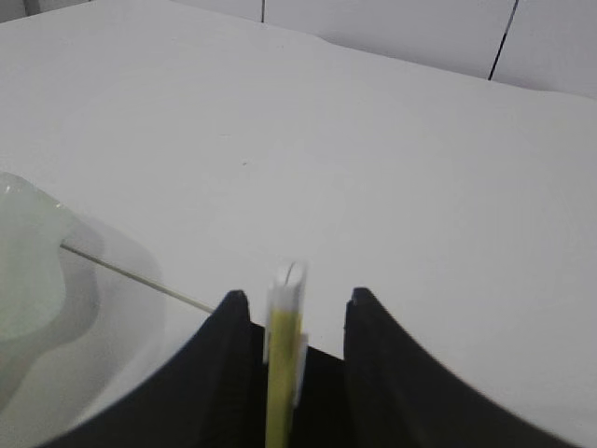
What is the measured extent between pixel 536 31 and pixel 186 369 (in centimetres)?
71.4

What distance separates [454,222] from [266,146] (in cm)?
20.2

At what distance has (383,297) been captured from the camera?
32.2 centimetres

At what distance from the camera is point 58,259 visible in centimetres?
25.1

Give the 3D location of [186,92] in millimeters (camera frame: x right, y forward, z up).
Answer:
(-140, 564, 139)

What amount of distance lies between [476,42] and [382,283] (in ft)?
1.65

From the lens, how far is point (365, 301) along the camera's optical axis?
0.357 ft

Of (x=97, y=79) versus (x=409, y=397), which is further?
(x=97, y=79)

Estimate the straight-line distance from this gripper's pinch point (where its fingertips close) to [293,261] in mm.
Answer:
221

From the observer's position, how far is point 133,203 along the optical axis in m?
0.38

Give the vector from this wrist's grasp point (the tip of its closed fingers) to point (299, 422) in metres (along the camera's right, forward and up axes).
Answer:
(0.001, 0.039, -0.050)

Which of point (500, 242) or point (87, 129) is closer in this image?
point (500, 242)

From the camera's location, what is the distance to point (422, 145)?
50.6cm

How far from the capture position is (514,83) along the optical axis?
0.69 metres

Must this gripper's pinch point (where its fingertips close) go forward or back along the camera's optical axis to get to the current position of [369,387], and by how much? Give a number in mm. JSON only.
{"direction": "back", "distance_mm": 31}

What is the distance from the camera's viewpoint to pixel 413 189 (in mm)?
435

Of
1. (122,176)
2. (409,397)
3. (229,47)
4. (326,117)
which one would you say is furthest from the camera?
(229,47)

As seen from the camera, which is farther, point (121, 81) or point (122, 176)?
point (121, 81)

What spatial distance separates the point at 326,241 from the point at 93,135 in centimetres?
26.8

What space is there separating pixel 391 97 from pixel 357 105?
5.7 cm

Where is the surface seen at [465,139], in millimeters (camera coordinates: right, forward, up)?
(188, 524, 76)

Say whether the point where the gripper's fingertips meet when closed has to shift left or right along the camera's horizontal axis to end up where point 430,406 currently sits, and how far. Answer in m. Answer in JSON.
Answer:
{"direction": "right", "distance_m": 0.020}

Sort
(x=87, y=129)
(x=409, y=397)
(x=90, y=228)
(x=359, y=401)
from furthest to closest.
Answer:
(x=87, y=129) → (x=90, y=228) → (x=359, y=401) → (x=409, y=397)

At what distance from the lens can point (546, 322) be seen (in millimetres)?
314

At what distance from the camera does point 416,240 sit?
373mm

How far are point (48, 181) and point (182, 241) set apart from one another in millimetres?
142

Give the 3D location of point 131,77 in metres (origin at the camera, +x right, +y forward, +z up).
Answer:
(-0.214, 0.584, 0.162)
